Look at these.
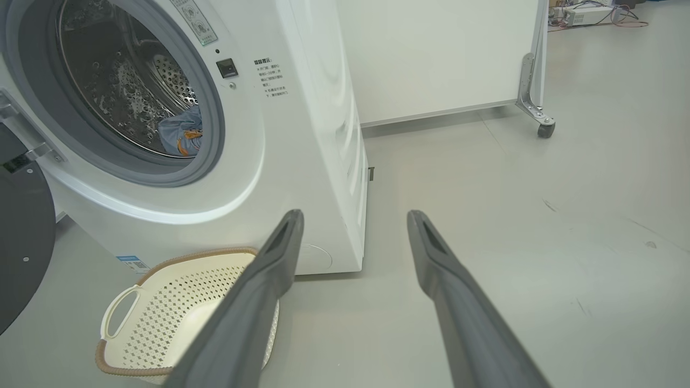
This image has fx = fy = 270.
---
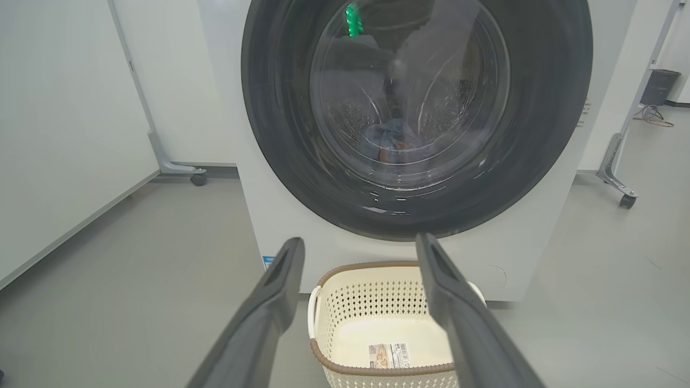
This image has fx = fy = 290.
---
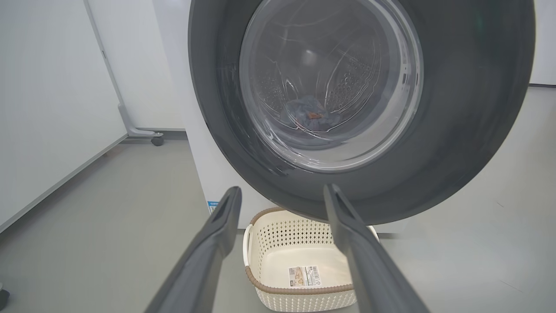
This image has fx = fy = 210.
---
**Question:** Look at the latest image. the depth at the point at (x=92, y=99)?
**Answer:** 870 mm

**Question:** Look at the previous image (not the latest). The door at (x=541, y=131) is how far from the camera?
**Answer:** 403 mm

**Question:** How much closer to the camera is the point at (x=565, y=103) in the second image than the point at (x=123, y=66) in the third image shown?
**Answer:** 551 mm

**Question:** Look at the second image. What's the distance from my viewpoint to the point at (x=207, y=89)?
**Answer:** 1007 mm

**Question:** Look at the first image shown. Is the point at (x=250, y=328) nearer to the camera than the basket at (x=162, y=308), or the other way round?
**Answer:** The point at (x=250, y=328)

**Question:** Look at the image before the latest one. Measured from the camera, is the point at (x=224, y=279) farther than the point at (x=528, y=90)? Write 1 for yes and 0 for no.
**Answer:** 1

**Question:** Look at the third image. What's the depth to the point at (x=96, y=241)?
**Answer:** 530 mm

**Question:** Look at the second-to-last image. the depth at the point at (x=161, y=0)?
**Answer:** 884 mm

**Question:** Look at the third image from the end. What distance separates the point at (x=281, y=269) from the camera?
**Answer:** 85 mm

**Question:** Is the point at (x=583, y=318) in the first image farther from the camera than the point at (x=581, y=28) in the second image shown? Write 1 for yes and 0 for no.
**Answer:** 1

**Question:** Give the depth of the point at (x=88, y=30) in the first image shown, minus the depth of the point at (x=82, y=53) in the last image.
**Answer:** -263 mm

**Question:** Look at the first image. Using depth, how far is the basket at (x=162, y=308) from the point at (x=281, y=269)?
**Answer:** 655 mm

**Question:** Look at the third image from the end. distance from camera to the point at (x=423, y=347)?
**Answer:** 479 mm

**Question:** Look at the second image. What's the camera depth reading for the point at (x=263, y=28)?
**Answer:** 390 mm

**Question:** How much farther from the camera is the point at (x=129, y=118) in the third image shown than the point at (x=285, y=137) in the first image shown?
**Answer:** 678 mm

